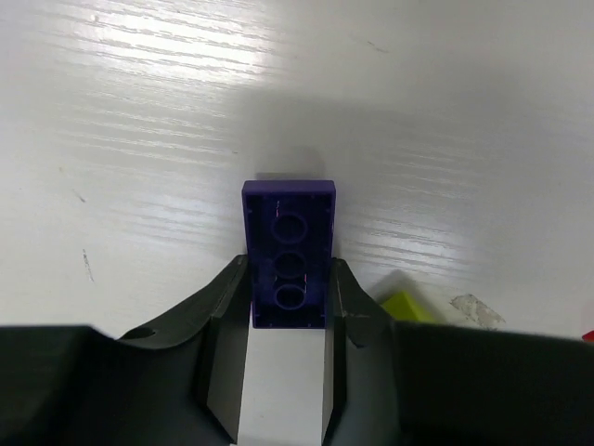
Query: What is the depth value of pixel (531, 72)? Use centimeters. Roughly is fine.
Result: 12 cm
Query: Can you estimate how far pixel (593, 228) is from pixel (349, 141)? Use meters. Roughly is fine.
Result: 0.10 m
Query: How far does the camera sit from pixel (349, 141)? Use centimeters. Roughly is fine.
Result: 13 cm
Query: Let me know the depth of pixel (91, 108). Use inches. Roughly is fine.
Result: 5 in
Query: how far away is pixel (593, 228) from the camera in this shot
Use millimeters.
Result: 142 mm
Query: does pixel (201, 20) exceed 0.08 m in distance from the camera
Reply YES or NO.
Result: YES
